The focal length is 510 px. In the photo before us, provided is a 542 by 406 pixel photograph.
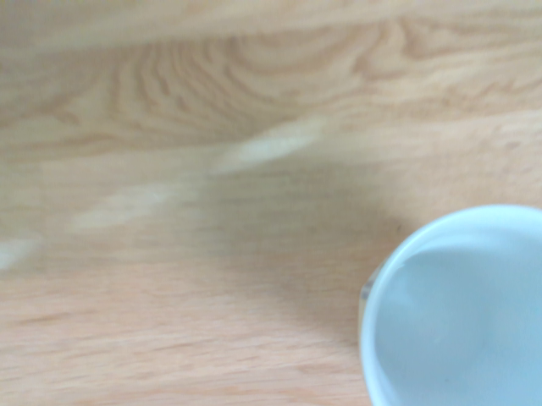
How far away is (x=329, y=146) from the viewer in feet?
0.75

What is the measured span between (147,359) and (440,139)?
15.8 centimetres

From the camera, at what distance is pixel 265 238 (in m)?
0.22

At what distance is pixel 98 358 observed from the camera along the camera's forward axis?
0.703ft

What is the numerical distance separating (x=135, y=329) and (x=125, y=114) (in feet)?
0.30

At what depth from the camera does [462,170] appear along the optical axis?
22.7cm

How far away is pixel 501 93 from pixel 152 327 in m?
0.18

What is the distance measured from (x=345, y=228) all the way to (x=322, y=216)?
1.1 centimetres

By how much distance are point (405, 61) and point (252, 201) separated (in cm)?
9.3

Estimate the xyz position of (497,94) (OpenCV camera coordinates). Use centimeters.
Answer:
(10.1, -4.6, 23.1)

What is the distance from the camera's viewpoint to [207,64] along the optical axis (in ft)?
0.76

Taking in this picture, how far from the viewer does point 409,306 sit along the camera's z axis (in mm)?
209

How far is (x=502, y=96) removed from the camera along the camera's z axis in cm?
23.1

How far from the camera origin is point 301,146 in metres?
0.23

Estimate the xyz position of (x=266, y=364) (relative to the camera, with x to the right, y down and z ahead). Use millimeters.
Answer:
(-2, 70, 215)

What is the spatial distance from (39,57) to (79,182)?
2.33 inches

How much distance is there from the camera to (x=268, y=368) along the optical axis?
21.5 centimetres

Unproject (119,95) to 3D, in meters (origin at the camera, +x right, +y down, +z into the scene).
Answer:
(-0.067, -0.046, 0.228)
